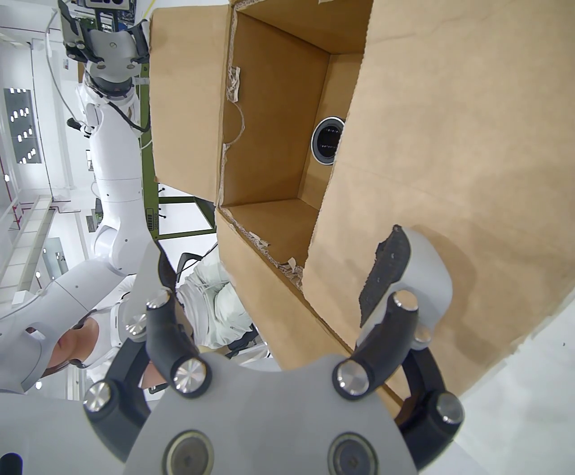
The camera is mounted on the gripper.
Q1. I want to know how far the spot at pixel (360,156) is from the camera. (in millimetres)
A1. 117 millimetres or so.

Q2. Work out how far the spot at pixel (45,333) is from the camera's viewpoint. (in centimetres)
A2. Around 34.7 centimetres.

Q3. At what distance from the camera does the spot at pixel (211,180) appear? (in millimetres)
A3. 292 millimetres from the camera.

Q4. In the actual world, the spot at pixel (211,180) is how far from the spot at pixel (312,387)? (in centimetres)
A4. approx 27.9 centimetres

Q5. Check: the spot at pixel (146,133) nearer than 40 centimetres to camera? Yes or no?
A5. No.

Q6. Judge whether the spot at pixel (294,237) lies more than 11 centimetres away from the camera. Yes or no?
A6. Yes.

